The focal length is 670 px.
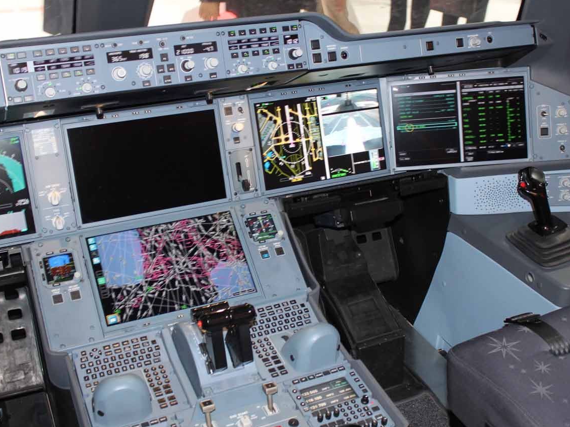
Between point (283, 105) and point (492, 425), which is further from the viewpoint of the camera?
point (283, 105)

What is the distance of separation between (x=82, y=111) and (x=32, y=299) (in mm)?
715

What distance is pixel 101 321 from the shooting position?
7.89ft

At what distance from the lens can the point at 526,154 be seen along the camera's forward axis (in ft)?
9.82

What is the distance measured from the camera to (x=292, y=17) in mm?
2500

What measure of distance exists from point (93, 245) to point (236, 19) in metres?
0.99

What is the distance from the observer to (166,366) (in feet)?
7.57

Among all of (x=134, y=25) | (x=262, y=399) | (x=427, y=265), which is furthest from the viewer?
(x=427, y=265)

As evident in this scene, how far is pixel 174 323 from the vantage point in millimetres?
2436

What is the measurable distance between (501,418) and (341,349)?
0.71 metres

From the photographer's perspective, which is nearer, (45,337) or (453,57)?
(45,337)

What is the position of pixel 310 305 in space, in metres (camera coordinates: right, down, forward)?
(0.10, 0.35, 2.57)

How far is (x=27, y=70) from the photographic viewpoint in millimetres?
2206

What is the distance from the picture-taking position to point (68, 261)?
248 centimetres

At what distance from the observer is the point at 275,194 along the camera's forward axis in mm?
2795

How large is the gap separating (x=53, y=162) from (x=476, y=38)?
174 centimetres

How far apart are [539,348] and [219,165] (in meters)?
1.39

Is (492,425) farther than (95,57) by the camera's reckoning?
No

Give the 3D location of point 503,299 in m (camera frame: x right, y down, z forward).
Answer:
(0.89, 0.35, 2.71)

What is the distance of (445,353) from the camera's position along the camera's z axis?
313 cm

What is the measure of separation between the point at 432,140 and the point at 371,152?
0.91 feet

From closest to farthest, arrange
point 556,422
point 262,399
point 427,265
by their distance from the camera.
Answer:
point 556,422 → point 262,399 → point 427,265

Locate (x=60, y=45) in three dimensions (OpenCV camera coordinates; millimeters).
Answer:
(-749, -562, 2243)
